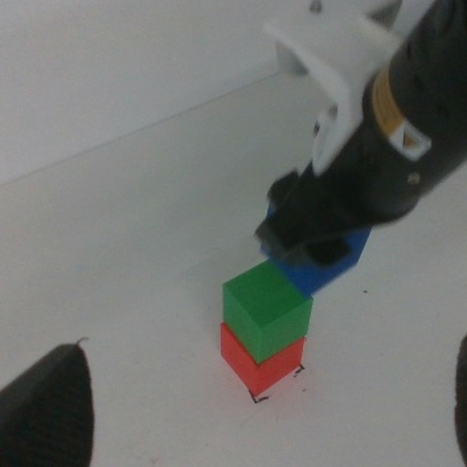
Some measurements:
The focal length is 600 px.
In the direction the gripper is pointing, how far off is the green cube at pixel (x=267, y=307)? Roughly 28.9 centimeters.
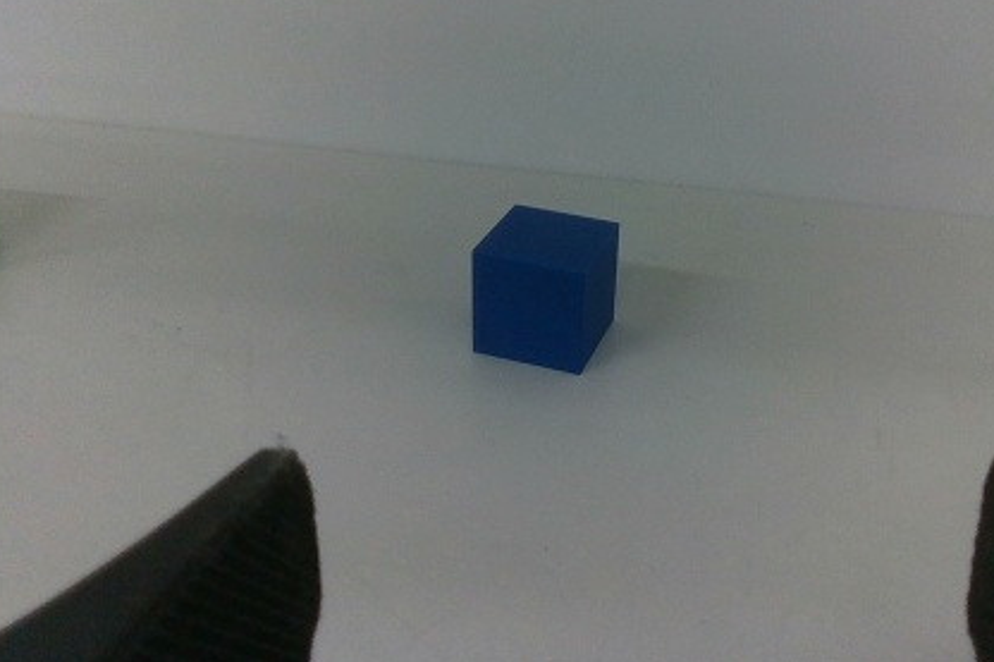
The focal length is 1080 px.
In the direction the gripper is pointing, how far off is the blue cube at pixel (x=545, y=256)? Roughly 31.9 centimeters.
